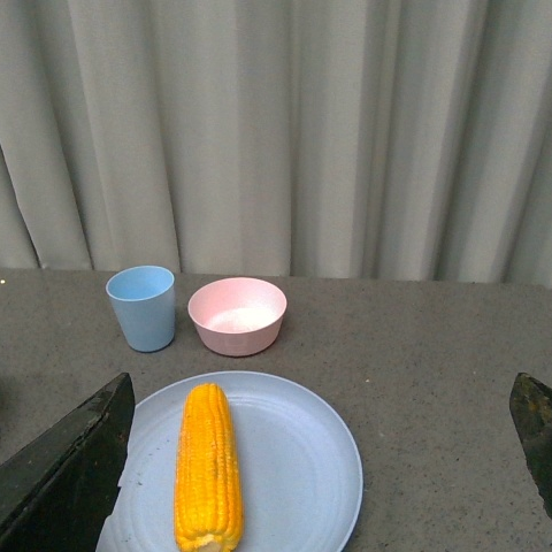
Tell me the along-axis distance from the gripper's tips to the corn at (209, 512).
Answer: 12.1 cm
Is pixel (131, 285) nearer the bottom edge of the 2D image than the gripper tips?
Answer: no
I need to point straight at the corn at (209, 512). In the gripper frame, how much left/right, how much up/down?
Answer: 5.5 cm to the left; 23.3 cm down
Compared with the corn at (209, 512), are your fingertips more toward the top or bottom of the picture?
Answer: top
